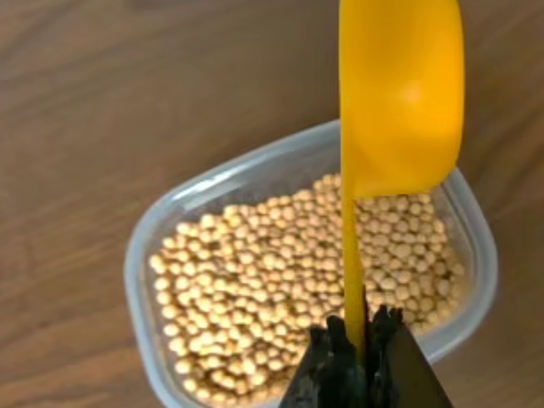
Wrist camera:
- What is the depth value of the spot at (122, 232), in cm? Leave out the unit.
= 37
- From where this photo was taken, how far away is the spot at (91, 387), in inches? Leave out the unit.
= 13
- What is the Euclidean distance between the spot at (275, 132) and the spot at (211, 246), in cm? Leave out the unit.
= 11
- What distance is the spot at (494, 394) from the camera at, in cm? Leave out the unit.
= 29
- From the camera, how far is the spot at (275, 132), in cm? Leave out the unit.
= 37
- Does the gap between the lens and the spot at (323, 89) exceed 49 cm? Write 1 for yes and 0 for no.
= 0
